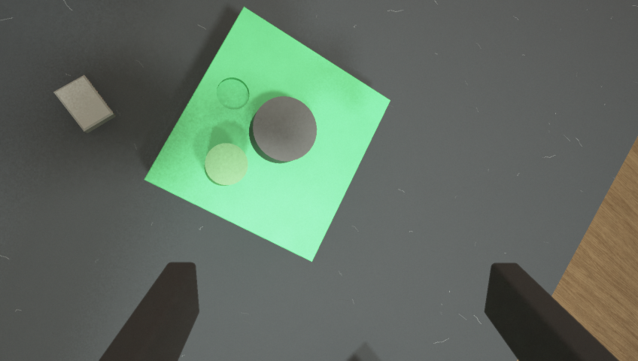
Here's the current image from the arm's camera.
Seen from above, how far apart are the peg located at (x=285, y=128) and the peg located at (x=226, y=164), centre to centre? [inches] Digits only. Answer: 2
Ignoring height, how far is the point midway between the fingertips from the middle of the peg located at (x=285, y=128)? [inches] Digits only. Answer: 3
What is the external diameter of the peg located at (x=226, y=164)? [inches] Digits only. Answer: 1
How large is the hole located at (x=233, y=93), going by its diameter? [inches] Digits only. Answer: 1
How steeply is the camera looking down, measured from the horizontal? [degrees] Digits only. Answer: 73
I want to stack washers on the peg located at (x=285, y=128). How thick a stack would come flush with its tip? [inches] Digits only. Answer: 1
